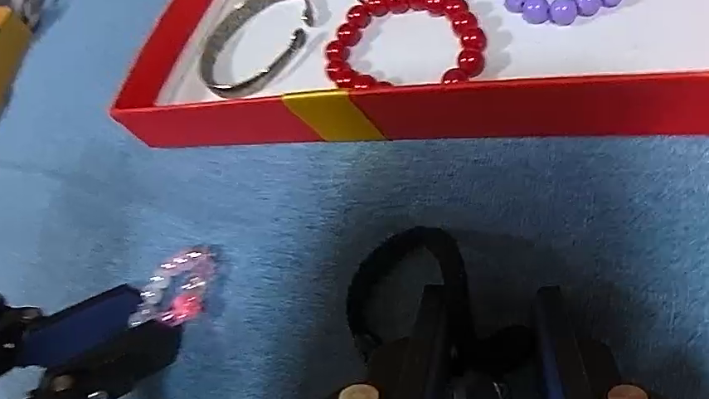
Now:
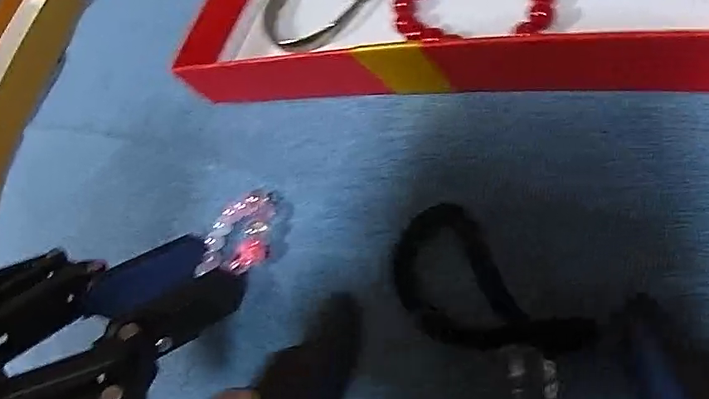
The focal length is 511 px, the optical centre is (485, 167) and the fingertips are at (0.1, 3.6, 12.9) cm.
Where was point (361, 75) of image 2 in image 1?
[293, 123]
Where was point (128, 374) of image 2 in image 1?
out of view
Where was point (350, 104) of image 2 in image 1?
[282, 151]
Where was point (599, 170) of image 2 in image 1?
[533, 216]
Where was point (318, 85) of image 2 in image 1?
[251, 132]
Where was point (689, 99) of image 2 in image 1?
[621, 144]
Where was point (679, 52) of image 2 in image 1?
[609, 96]
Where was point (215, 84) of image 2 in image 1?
[152, 128]
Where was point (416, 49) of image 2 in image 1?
[346, 96]
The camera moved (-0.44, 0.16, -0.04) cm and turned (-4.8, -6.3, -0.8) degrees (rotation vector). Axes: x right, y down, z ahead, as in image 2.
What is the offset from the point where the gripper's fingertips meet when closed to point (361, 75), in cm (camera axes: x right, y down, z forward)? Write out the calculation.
Same point in image 1: (293, 123)
Lens distortion: small
With the camera's turn undone = (293, 123) rotated by (4.8, 6.3, 0.8) degrees = (354, 79)
Shift in x = 354 - 361 = -7 px, too small to triangulate
Estimated depth: about 17.2 cm
Right of the camera: about -4.3 cm
Down from the camera: about -3.2 cm
From the fingertips = (right, down, depth) - fingertips = (-4.3, -3.2, 17.2) - (0.1, 3.6, 12.9) = (-4.4, -6.8, 4.3) cm
Is that point where the fingertips would close? no
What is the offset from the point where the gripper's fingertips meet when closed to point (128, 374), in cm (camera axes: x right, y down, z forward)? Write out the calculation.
Same point in image 1: out of view, so can't triangulate
Estimated depth: about 11.4 cm
Right of the camera: about -10.5 cm
Down from the camera: about 6.1 cm
From the fingertips = (right, down, depth) - fingertips = (-10.5, 6.1, 11.4) - (0.1, 3.6, 12.9) = (-10.6, 2.5, -1.5) cm
Is that point where the fingertips would close? no
